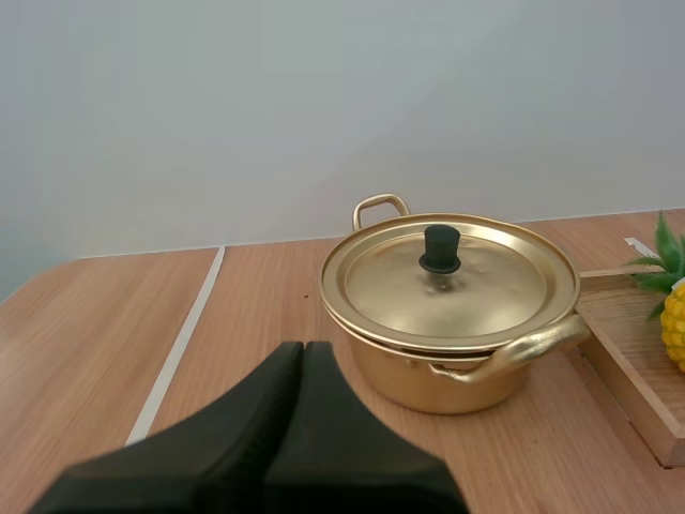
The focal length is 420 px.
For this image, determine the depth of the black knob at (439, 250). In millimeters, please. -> 270 mm.
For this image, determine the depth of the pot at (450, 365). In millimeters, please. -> 222 mm.
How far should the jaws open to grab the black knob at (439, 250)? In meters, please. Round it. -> 0.02 m.
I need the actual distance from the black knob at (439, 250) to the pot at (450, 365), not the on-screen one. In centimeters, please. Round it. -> 8 cm.
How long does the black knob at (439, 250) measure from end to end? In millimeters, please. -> 31 mm.
